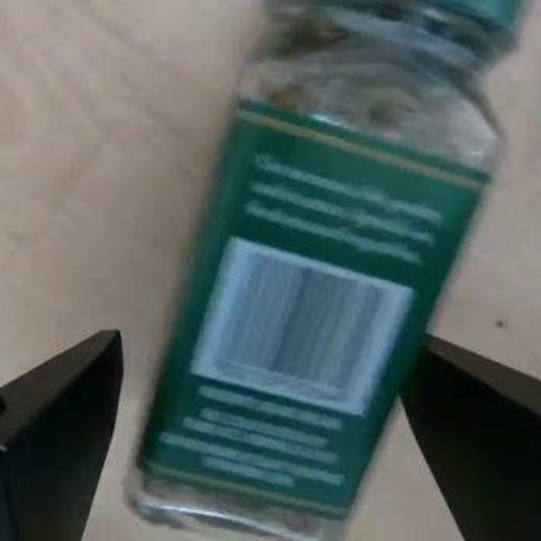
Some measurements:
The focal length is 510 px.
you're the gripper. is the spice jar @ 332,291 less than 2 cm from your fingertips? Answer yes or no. No.
